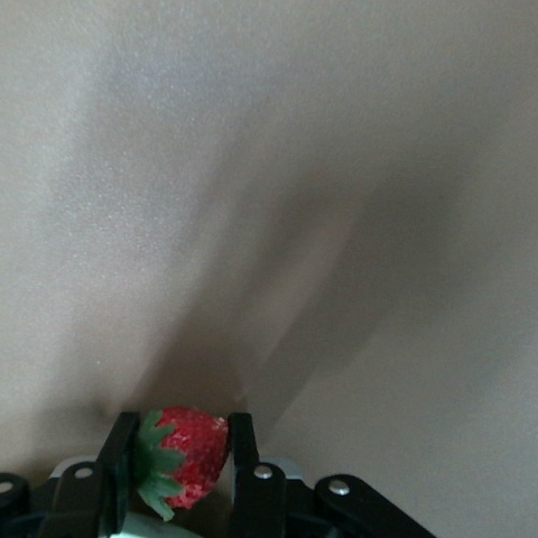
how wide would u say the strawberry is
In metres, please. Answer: 0.028 metres
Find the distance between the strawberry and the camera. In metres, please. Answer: 0.136 metres
